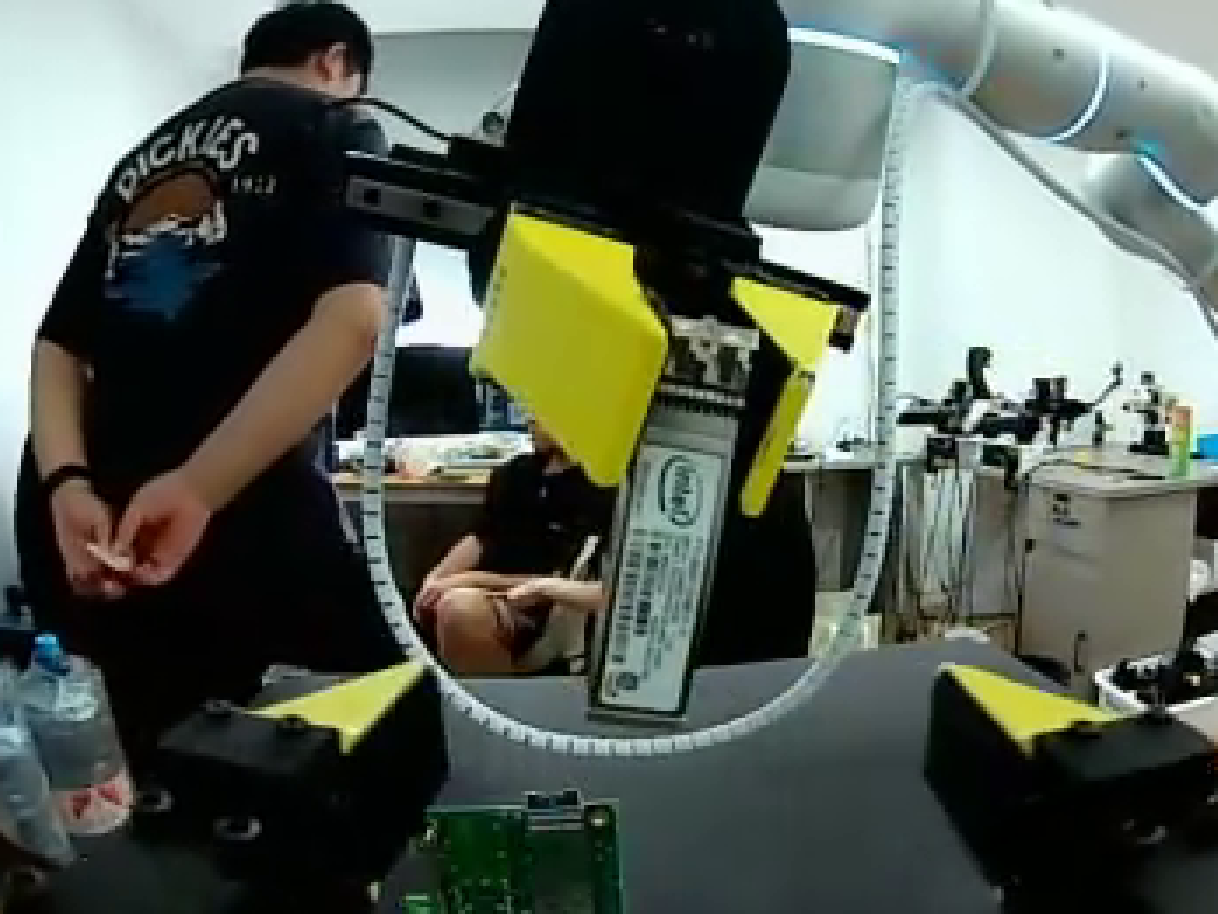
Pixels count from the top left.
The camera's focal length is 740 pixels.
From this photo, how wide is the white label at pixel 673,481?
1.2cm
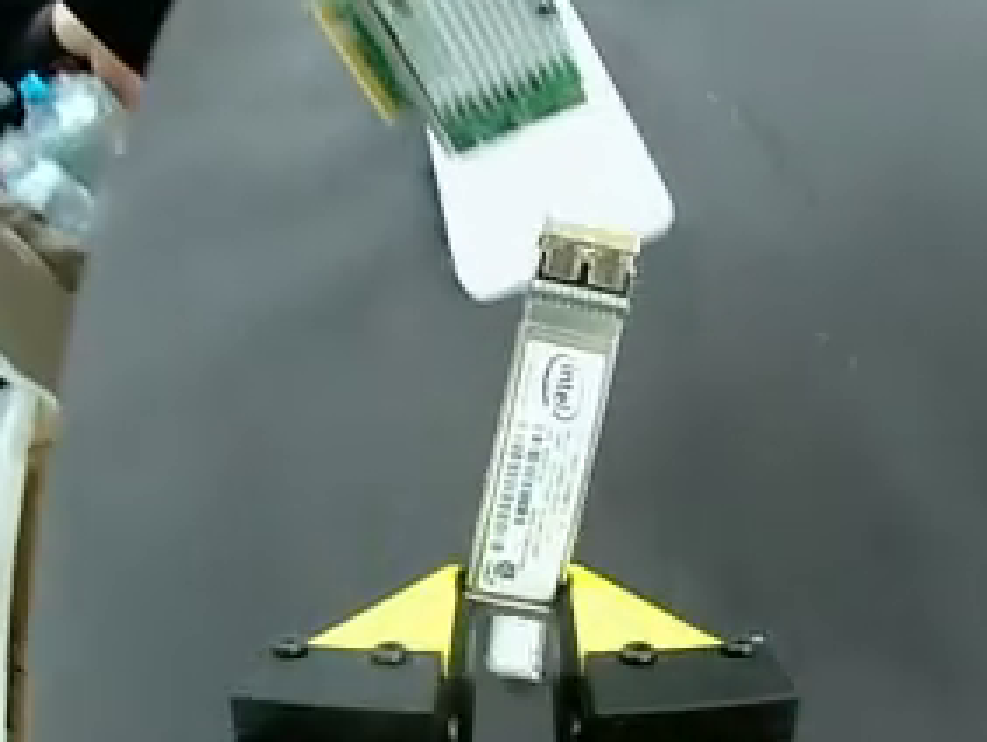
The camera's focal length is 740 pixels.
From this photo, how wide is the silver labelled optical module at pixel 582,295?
1.4cm
